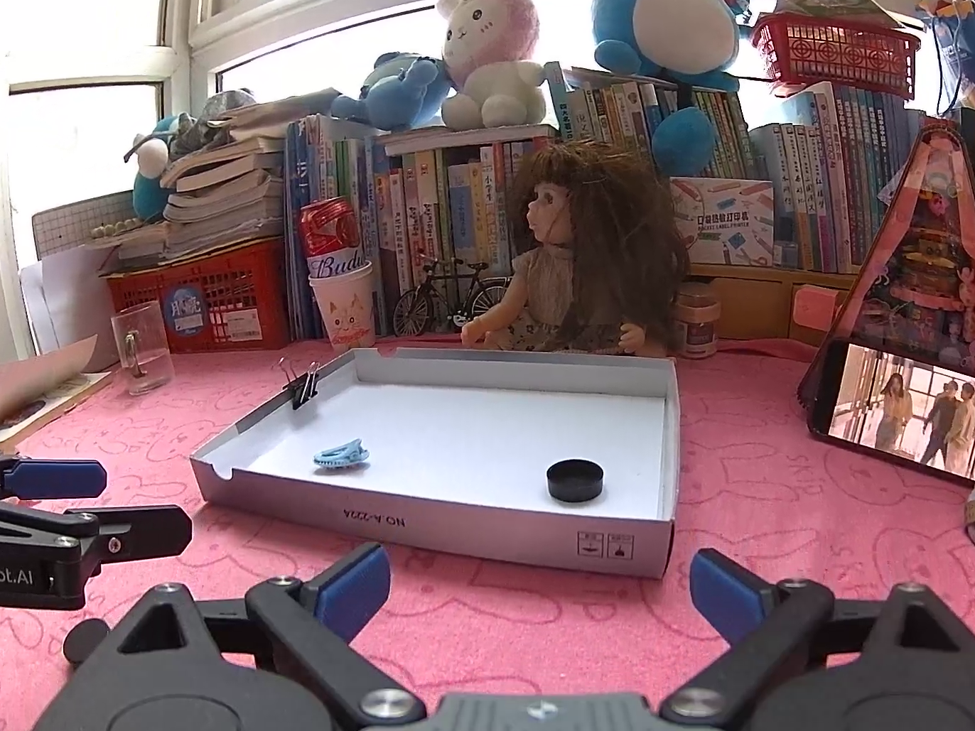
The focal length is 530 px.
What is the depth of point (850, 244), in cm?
52.5
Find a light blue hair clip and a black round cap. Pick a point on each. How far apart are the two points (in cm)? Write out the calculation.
Light blue hair clip: at (351, 454), depth ≈ 34.0 cm
Black round cap: at (572, 479), depth ≈ 31.3 cm
Offset across the image ≈ 14.7 cm
Depth offset = 34.0 - 31.3 = 2.7 cm
Straight-line distance = √(offset across the image² + depth offset²) = √(14.7² + 2.7²) = 14.9 cm
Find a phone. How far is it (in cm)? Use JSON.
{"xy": [892, 405], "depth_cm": 33.1}
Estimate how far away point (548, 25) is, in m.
0.584
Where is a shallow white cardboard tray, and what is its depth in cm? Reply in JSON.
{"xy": [462, 435], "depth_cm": 39.0}
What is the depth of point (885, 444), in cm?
33.3
